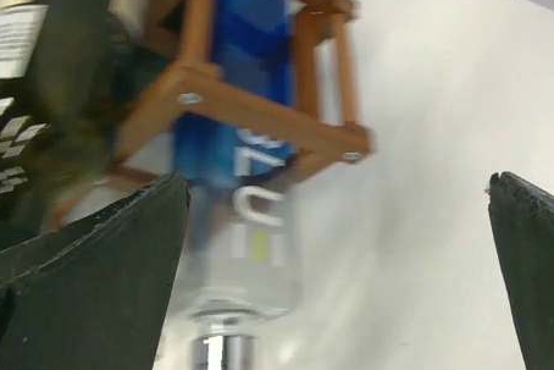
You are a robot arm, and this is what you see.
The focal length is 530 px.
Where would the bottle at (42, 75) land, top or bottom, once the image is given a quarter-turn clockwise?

top

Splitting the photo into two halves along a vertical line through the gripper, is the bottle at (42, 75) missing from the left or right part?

right

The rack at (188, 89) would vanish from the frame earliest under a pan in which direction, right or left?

right

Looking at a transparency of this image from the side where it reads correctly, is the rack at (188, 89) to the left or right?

left

